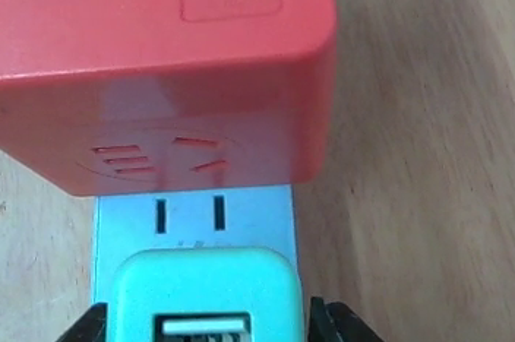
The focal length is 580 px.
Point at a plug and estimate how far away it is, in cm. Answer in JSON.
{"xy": [221, 218], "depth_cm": 12.2}
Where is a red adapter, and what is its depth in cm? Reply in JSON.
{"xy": [123, 21], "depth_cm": 7.4}
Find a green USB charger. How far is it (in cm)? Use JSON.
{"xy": [205, 332], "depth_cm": 7.3}
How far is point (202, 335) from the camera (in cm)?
7.3
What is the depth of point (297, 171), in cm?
11.4
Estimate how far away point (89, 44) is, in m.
0.074
